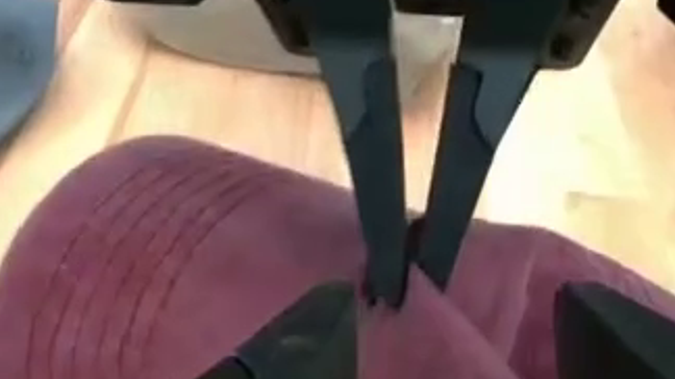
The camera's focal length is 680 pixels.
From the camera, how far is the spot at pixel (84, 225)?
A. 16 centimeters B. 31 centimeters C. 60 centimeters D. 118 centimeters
A.
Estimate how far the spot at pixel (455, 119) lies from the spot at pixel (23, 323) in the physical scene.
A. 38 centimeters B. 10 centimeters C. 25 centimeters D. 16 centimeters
B.
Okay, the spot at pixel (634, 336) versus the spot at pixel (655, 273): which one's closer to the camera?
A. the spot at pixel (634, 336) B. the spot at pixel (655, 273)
A.
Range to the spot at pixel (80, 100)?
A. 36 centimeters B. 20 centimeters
A.
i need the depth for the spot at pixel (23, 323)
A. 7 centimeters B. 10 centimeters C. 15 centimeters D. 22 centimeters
C.
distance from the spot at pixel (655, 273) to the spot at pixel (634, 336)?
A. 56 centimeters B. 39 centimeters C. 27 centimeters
C.
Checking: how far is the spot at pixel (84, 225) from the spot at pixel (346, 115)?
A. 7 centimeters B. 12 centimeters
A.
